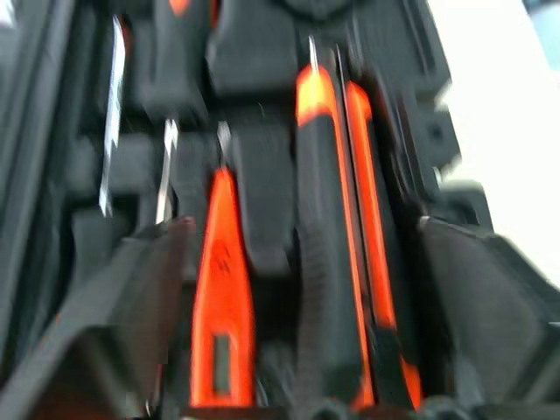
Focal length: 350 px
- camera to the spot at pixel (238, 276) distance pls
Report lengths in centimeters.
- Approximately 10.4 centimeters.
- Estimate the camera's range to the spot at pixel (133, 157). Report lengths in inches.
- Looks like 4.8 inches.
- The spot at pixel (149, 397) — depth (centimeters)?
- Roughly 7.4 centimeters.
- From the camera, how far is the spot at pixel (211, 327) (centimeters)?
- Depth: 9.7 centimeters.
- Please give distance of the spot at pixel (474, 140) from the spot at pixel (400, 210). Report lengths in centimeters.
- It's about 4.9 centimeters.
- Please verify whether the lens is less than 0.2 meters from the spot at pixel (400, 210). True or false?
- true
